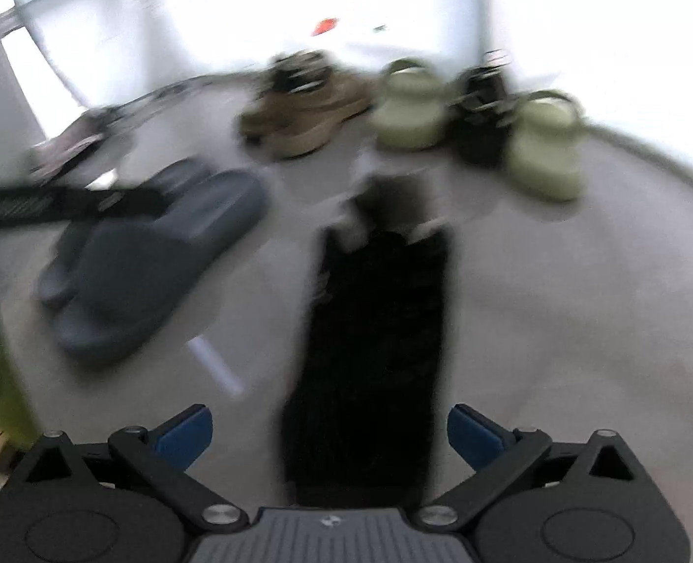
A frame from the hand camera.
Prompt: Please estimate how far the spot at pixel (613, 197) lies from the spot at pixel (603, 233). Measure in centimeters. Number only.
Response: 8.5

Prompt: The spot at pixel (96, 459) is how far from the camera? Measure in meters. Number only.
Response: 0.065

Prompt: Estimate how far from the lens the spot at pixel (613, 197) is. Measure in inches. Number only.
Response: 13.3

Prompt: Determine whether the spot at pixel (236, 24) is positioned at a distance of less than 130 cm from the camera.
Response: Yes.

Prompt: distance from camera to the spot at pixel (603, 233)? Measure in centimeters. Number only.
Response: 30.1

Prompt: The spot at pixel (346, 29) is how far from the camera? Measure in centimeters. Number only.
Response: 56.9

